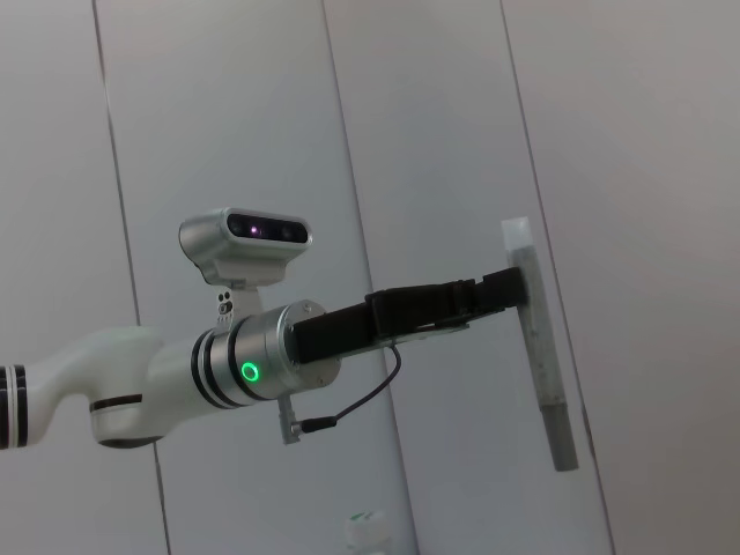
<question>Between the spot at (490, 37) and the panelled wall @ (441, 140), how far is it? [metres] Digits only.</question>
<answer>0.146</answer>
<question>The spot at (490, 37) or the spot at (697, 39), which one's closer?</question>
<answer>spot at (697, 39)</answer>
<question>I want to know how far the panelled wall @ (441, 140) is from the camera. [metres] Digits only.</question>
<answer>0.893</answer>
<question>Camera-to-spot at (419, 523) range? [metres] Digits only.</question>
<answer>1.029</answer>
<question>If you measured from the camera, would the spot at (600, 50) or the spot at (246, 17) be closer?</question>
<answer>spot at (600, 50)</answer>
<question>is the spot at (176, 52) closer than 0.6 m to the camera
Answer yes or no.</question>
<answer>no</answer>
